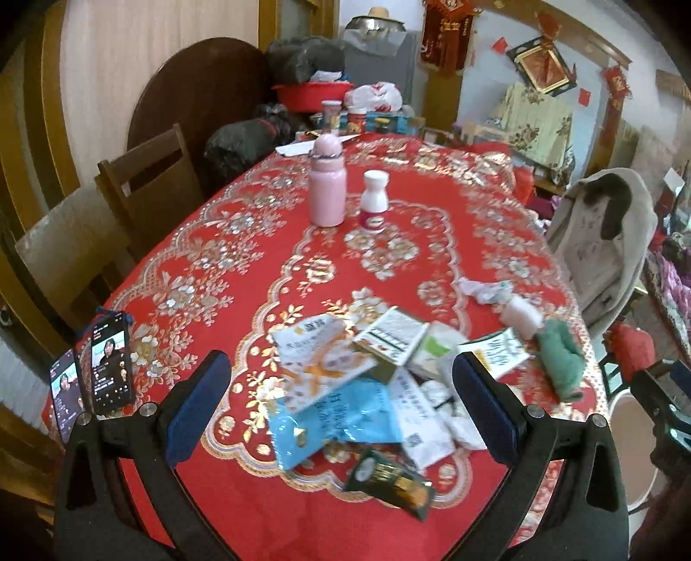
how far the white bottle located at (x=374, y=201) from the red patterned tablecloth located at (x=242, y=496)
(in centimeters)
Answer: roughly 45 centimeters
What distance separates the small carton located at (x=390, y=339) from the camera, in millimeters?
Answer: roughly 250 millimeters
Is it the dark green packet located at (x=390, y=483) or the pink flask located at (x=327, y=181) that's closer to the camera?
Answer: the dark green packet
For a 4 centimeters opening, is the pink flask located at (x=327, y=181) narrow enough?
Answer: nope
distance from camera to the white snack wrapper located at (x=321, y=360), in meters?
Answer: roughly 0.22 meters
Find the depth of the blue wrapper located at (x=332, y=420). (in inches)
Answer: roughly 8 inches
